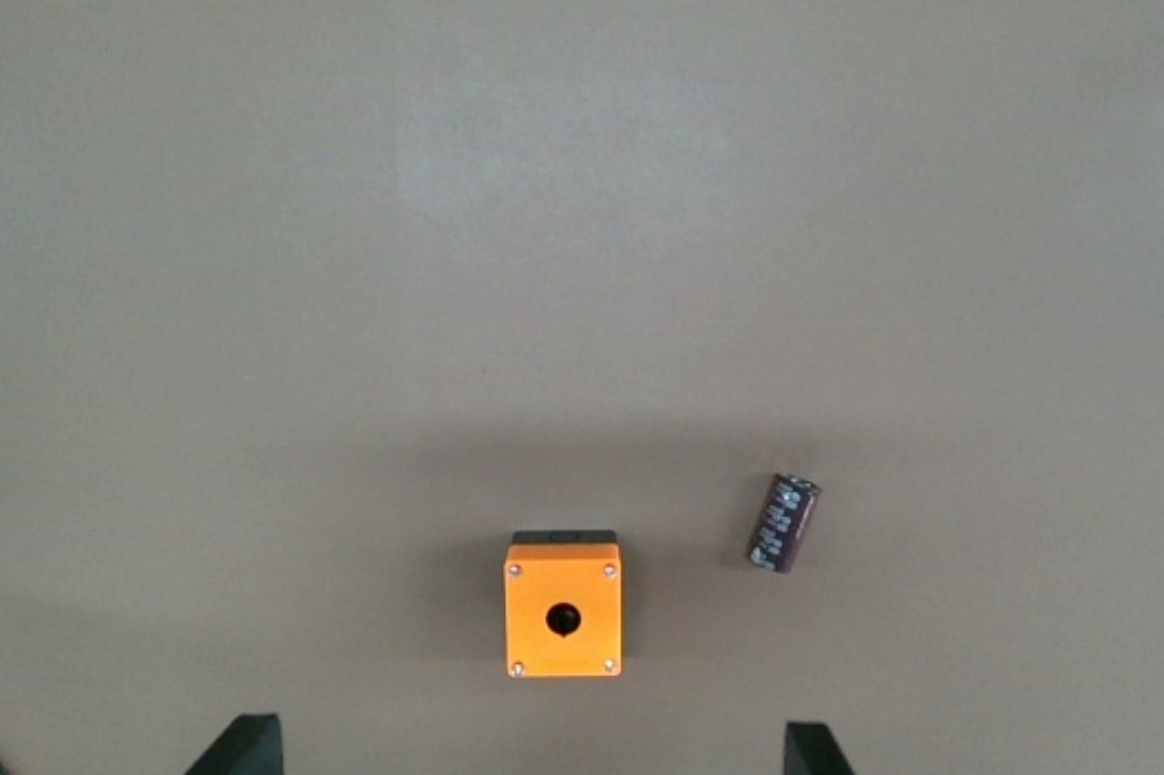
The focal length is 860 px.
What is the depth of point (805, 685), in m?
0.611
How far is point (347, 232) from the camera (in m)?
0.544
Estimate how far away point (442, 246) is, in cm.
54.7
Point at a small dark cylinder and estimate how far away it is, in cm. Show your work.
Location: (782, 524)
Opposite edges: (765, 569), (799, 478)
Size in pixels = √((799 - 765)² + (569 - 478)²) = 97 px
True size ≈ 6.5 cm
Distance from the camera = focal length · true size / size in pixels = 860 · 6.5 / 97 = 57.6 cm
